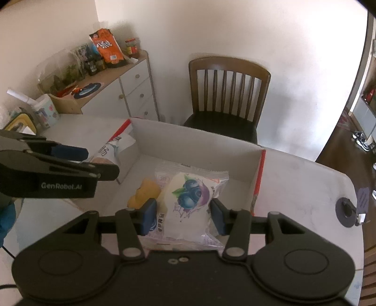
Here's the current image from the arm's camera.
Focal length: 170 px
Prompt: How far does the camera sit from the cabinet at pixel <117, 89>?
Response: 30.9 inches

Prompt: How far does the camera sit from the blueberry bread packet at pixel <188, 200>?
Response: 5.3 inches

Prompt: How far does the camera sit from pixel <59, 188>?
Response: 4.0 inches

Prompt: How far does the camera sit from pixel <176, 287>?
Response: 1.6 inches

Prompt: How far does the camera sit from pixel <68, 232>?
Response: 2.5 inches

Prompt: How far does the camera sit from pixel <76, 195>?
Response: 4.6 inches

